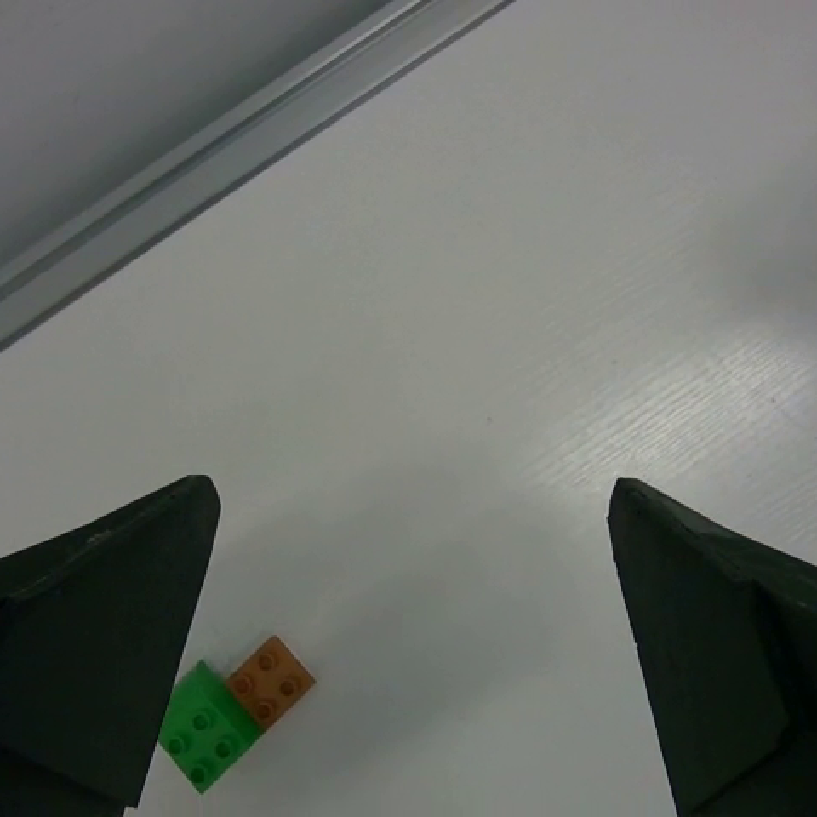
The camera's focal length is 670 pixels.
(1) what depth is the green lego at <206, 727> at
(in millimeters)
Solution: About 301 millimeters from the camera.
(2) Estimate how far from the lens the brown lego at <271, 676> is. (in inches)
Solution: I'd say 12.7 inches.
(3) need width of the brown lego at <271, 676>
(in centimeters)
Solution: I'd say 3.3 centimeters.
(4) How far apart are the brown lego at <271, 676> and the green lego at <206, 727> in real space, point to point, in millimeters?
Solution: Estimated: 36 millimeters.
